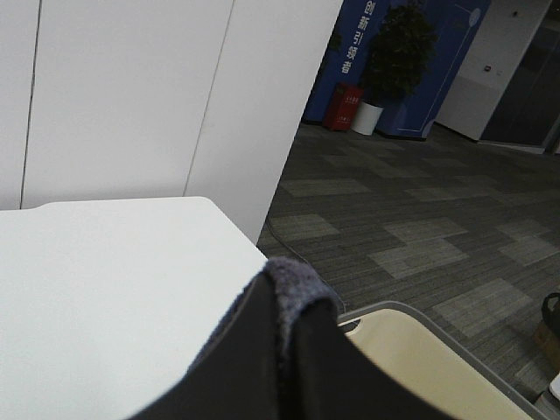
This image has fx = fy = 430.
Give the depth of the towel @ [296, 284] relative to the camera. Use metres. 0.11
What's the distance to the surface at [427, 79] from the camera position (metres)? 5.64
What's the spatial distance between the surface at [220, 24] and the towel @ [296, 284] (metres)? 1.04
